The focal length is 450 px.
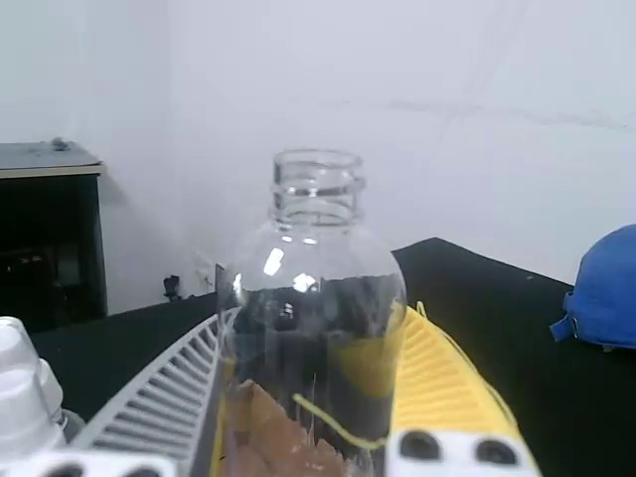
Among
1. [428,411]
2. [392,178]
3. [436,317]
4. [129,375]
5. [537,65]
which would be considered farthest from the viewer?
[392,178]

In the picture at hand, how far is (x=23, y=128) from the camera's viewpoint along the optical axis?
160.6cm

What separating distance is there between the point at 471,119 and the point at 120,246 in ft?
4.860

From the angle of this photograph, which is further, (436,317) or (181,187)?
(181,187)

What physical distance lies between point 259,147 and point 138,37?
74.7cm

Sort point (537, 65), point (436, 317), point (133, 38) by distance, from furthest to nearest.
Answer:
point (133, 38)
point (537, 65)
point (436, 317)

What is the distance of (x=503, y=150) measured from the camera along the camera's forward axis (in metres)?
0.722

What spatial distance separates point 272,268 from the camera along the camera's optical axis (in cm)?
9.6

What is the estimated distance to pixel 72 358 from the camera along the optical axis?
403mm

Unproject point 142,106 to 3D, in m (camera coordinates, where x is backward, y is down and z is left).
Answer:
(-1.701, -0.473, 0.619)

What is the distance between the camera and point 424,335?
11.1 cm

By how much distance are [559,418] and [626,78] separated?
1.532ft

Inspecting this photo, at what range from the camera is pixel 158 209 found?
71.39 inches

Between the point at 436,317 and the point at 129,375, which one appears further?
the point at 436,317

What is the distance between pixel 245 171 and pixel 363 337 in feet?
4.291

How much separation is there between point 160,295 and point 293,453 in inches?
75.71

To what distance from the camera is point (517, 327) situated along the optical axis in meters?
0.497

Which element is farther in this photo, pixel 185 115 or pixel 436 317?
pixel 185 115

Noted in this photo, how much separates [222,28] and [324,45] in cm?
49.0

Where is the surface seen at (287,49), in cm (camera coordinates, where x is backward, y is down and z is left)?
(-112.9, -45.8, 4.9)

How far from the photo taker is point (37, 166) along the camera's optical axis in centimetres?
149.4

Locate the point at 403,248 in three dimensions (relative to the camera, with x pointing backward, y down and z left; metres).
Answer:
(-0.725, 0.026, -0.156)

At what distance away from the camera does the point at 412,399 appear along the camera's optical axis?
9.4cm
